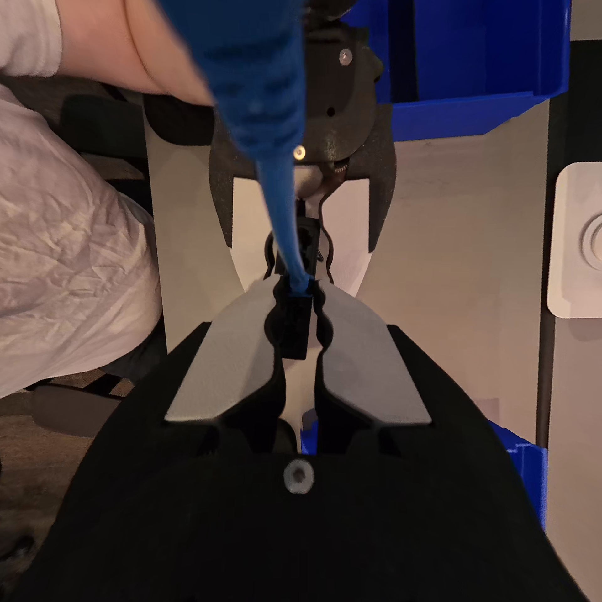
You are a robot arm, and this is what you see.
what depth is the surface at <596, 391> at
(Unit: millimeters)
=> Depth: 404 millimeters.
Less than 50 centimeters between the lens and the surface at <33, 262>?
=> Yes.
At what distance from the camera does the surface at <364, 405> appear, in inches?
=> Looks like 2.6 inches.
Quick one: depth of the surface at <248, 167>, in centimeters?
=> Roughly 13.7 centimeters.
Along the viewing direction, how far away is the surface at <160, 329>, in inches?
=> That's 20.3 inches.
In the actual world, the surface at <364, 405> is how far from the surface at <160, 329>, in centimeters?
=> The distance is about 54.4 centimeters.
